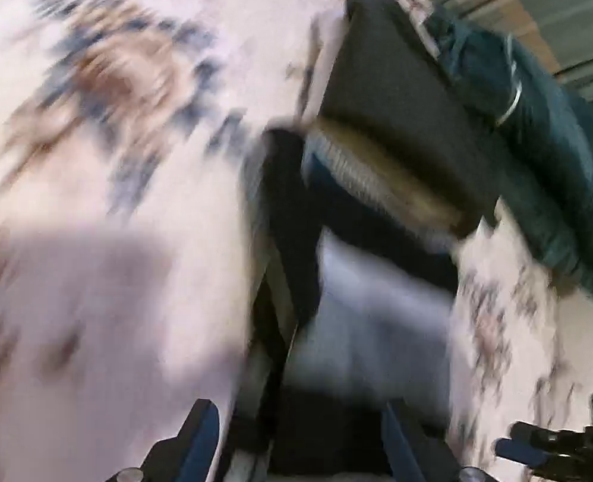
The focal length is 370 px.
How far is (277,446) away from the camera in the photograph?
0.191m

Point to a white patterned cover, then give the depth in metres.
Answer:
[46,156], 0.169 metres

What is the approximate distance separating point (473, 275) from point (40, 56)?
603 mm

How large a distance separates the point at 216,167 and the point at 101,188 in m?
0.087

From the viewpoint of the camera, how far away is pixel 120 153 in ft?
0.660

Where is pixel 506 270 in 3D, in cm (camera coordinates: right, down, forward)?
(42.3, 4.2, 63.9)

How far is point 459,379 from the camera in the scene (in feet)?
1.398

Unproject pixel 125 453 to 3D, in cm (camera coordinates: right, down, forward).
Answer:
(-9.0, 10.5, 14.6)

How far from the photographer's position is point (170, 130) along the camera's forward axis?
9.19 inches

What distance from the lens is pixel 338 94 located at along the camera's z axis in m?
0.320

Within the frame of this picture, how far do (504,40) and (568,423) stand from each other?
1012 millimetres

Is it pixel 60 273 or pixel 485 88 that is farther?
pixel 485 88

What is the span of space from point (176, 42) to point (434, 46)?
2.497 ft

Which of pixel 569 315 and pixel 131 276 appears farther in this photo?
pixel 569 315

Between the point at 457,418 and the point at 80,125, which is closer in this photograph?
the point at 80,125

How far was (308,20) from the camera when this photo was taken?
0.438m

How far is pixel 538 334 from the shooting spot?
69.7 centimetres

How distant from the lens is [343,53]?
0.351m
